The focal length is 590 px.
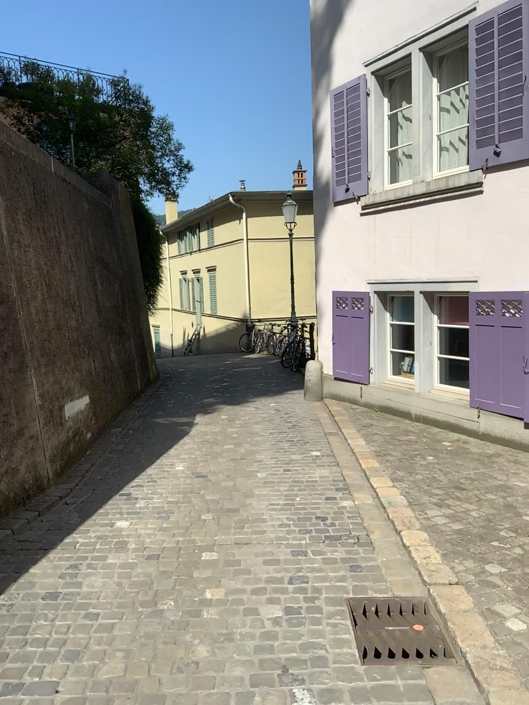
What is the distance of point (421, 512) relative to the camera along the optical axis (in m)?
3.71

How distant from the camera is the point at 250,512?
3.94 m

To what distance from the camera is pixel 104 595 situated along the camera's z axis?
2857 mm

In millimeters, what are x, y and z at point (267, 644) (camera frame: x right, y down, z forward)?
(7, 1197, 2400)

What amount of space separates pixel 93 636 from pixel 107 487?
214cm

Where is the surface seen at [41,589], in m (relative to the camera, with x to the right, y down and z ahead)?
(-1.12, 1.19, 2.94)

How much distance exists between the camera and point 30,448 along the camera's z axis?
420cm

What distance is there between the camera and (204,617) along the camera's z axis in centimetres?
262

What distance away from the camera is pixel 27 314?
4492 millimetres

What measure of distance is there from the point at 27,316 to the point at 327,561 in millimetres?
2877

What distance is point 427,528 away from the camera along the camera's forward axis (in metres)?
3.46

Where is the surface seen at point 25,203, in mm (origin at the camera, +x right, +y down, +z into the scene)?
(-1961, -1195, 4805)

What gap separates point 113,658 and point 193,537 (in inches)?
48.1

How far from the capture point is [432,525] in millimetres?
3500

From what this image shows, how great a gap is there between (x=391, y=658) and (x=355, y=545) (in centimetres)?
107

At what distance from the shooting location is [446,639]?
239 centimetres

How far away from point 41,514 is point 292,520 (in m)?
1.69
